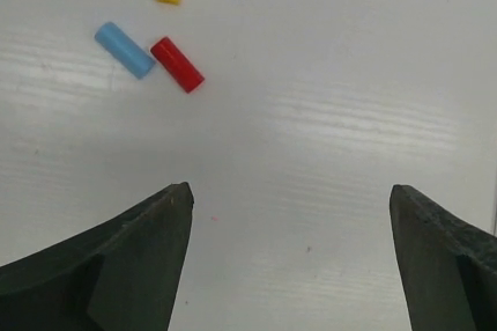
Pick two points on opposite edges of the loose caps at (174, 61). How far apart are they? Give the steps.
Actual span ≈ 3.0 cm
Opposite edges: (157, 41), (196, 87)
Apparent span = √((196 - 157)² + (87 - 41)²) = 60 px
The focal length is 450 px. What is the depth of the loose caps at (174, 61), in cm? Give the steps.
Depth = focal length × actual span / apparent span = 450 × 3.0 / 60 = 22.5 cm
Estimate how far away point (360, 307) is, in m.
0.291
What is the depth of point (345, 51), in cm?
27.4
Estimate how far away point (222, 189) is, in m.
0.257
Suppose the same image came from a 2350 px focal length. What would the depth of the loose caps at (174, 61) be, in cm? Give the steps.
Depth = focal length × actual span / apparent span = 2350 × 3.0 / 60 = 117.5 cm
